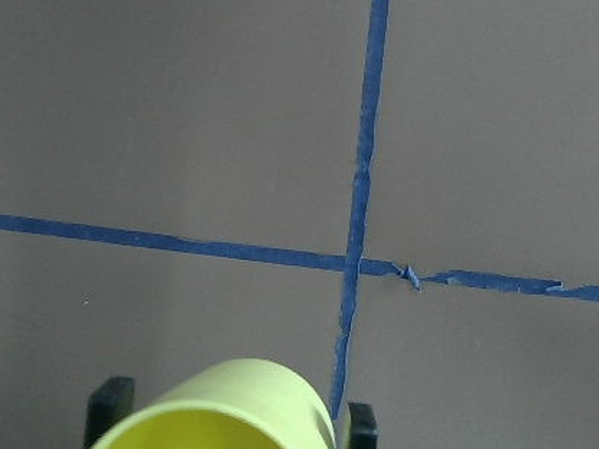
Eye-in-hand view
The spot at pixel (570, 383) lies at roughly 41.6 cm from the camera.
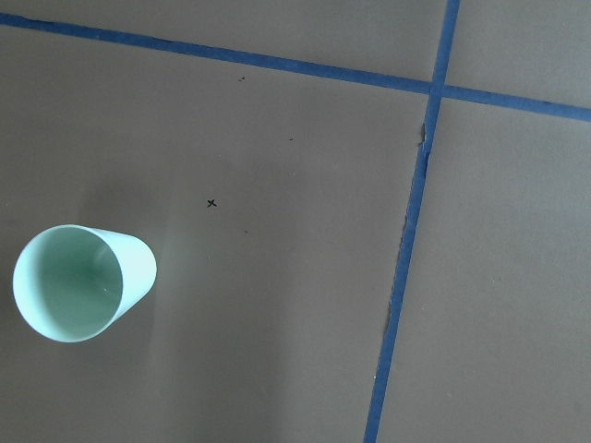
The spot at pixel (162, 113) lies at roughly 35.8 cm from the camera.
